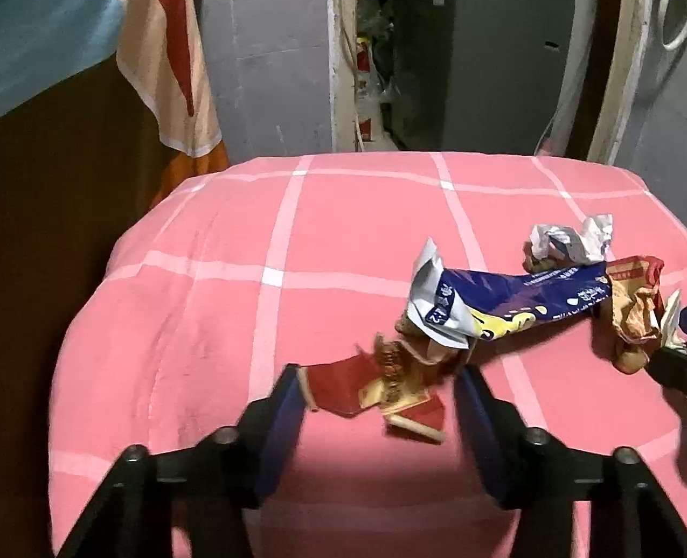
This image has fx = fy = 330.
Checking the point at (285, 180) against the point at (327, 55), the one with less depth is the point at (285, 180).
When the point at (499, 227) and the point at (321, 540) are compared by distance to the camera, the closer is the point at (321, 540).
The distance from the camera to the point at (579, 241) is 5.6 inches.
